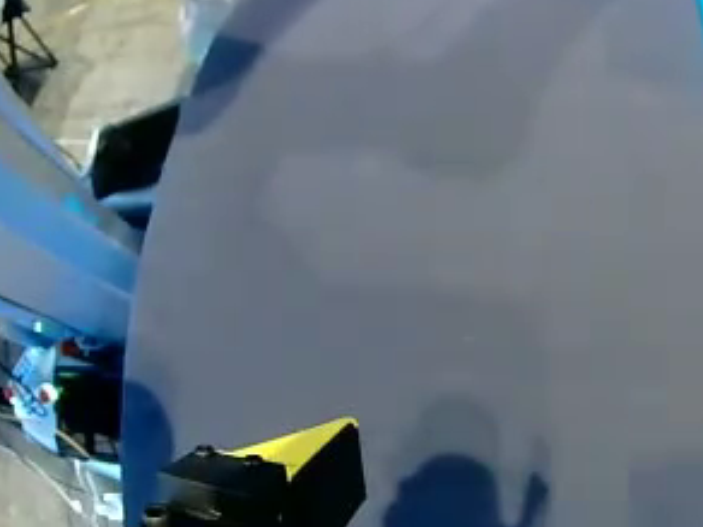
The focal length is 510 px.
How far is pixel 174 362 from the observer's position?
19.34 inches

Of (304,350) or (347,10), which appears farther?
(347,10)

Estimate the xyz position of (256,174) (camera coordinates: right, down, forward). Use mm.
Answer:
(-105, -91, 533)

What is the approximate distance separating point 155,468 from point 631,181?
56.8cm

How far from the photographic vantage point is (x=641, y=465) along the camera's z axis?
366mm

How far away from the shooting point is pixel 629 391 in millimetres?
388

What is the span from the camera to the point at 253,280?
19.57 inches

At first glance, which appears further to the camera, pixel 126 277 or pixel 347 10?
pixel 126 277

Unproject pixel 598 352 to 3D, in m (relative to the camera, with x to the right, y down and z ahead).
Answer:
(0.214, 0.082, 0.405)

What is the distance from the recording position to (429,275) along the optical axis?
460 millimetres

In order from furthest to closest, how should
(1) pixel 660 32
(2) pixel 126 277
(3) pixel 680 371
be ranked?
(2) pixel 126 277 > (1) pixel 660 32 > (3) pixel 680 371

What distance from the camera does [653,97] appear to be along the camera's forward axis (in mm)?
466

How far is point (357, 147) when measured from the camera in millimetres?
516

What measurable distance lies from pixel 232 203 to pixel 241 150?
62mm

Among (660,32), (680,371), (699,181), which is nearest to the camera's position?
(680,371)

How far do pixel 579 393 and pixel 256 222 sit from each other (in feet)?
1.149

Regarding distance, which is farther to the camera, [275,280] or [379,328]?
[275,280]

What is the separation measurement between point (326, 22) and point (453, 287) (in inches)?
14.49

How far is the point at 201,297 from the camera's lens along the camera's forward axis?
0.504 metres

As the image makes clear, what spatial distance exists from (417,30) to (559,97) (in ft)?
0.620

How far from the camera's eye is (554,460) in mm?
388

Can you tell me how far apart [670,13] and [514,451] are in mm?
565

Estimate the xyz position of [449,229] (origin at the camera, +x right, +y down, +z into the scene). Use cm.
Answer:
(9.1, -3.2, 46.9)
